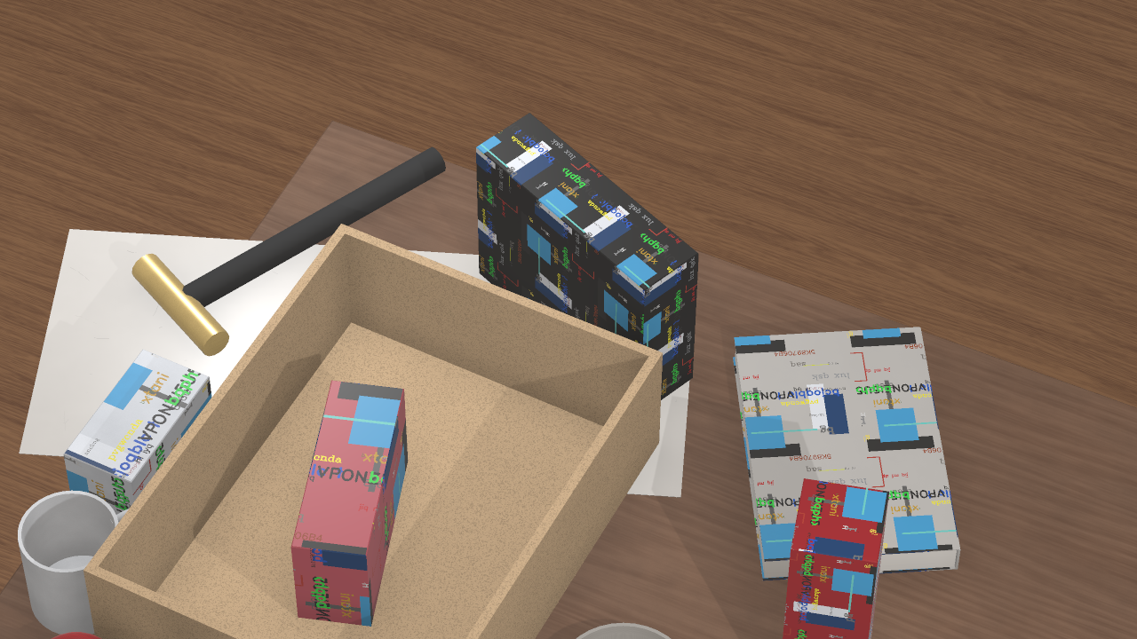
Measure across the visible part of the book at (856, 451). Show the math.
True span ≈ 16.3 cm
Endpoints: (747, 466), (940, 440)
Span in pixels = √((940 - 747)² + (466 - 440)²) = 195 px
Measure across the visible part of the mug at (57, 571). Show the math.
True span ≈ 11.2 cm
Endpoints: (43, 624), (80, 491)
Span in pixels = √((80 - 43)² + (624 - 491)²) = 138 px
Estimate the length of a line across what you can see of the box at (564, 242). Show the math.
True span ≈ 23.7 cm
Endpoints: (476, 169), (693, 350)
Span in pixels = √((693 - 476)² + (350 - 169)²) = 283 px
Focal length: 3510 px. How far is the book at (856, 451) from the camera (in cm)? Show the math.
Distance from the camera = focal length · true span / span in pixels = 3510 · 16.3 / 195 = 293.4 cm
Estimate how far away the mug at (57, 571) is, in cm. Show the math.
Distance from the camera = focal length · true span / span in pixels = 3510 · 11.2 / 138 = 284.9 cm
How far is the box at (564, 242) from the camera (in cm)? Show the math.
Distance from the camera = focal length · true span / span in pixels = 3510 · 23.7 / 283 = 293.9 cm
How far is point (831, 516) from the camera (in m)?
2.630
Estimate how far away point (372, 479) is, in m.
2.786
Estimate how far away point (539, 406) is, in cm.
295.8
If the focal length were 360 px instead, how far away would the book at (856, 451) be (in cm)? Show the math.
Distance from the camera = focal length · true span / span in pixels = 360 · 16.3 / 195 = 30.1 cm
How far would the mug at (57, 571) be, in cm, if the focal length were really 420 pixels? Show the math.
Distance from the camera = focal length · true span / span in pixels = 420 · 11.2 / 138 = 34.1 cm
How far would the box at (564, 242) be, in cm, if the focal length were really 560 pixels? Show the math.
Distance from the camera = focal length · true span / span in pixels = 560 · 23.7 / 283 = 46.9 cm
